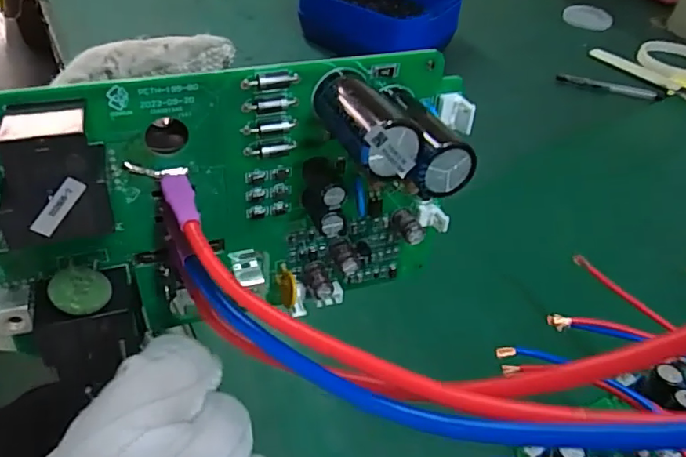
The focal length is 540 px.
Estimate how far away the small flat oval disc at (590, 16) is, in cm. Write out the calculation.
Opposite edges: (562, 12), (613, 23)
Real span ≈ 7.7 cm
Span in pixels = sqrt((613 - 562)^2 + (23 - 12)^2) = 52 px
Depth = focal length * real span / span in pixels = 540 * 7.7 / 52 = 80.0 cm
